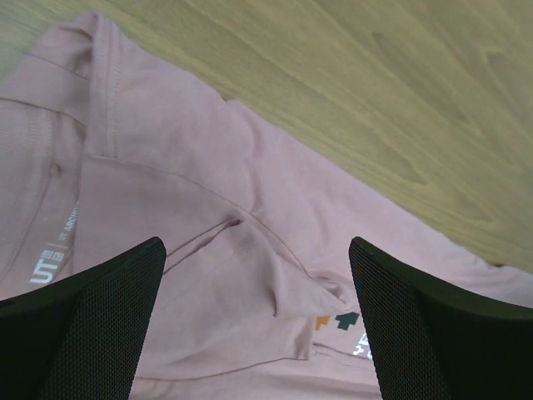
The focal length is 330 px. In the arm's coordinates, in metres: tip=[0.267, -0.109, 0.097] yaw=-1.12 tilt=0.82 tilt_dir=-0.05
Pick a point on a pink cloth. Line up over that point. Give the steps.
Pink cloth: at (122, 152)
Spot straight below the gripper: (202, 211)
Offset right in the picture ≈ -0.047 m
Offset up in the picture ≈ 0.042 m
Picture right, in the arm's axes = (cos(yaw), sin(yaw)) = (cos(-1.12), sin(-1.12)) = (0.436, -0.900)
Picture up, in the arm's axes = (-sin(yaw), cos(yaw)) = (0.900, 0.436)
Move = offset right × picture right + offset up × picture up = -0.047 × (0.436, -0.900) + 0.042 × (0.900, 0.436) = (0.017, 0.061) m
Goal = tip + move = (0.267, -0.109) + (0.017, 0.061) = (0.284, -0.048) m
Distance to move = √(0.017² + 0.061²) = 0.063 m
Lined up before the move (within 0.02 m)? 0.063 ≥ 0.02, so no
